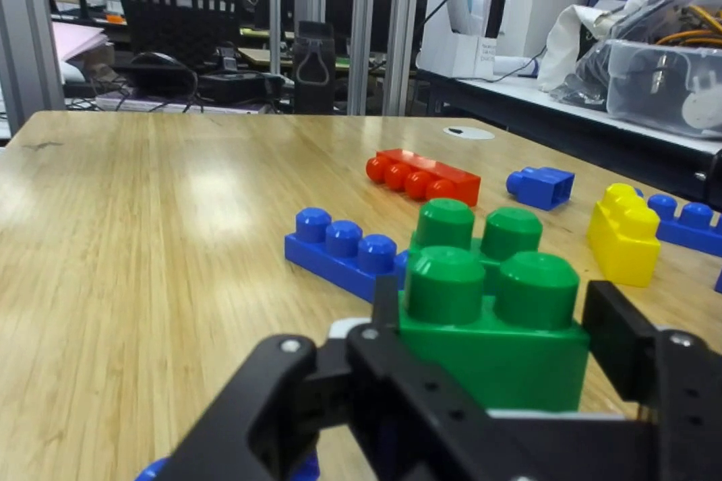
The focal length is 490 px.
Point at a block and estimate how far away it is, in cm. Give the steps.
Location: (431, 180)
Edge pixels: (369, 160), (477, 198)
Apparent size = √((477 - 369)² + (198 - 160)²) = 114 px
True size ≈ 13.1 cm
Depth = focal length × true size / apparent size = 490 × 13.1 / 114 = 56.3 cm
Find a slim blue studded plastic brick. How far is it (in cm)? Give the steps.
Location: (685, 230)
Edge pixels: (691, 247), (702, 204)
Apparent size = √((702 - 691)² + (247 - 204)²) = 44 px
True size ≈ 4.3 cm
Depth = focal length × true size / apparent size = 490 × 4.3 / 44 = 47.9 cm
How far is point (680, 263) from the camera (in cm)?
44.2
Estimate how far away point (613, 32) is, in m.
1.008
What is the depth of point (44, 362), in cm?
24.9
